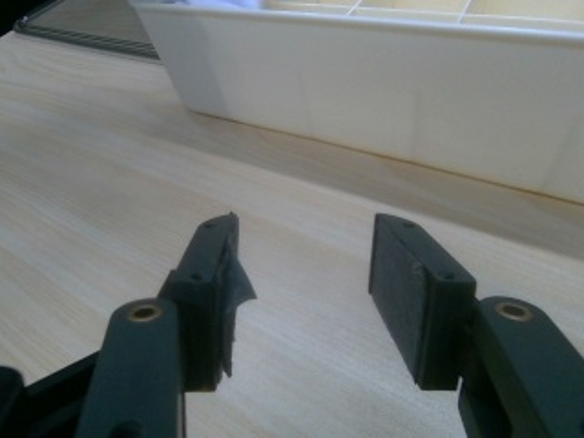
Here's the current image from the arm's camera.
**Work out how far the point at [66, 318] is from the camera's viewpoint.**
7.2 inches

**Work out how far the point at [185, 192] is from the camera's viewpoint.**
8.8 inches

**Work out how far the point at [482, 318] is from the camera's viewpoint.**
2.7 inches

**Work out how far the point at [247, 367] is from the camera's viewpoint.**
6.2 inches

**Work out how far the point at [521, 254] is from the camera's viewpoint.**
6.7 inches

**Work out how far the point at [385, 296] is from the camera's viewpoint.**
3.8 inches

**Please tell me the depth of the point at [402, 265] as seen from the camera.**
3.4 inches

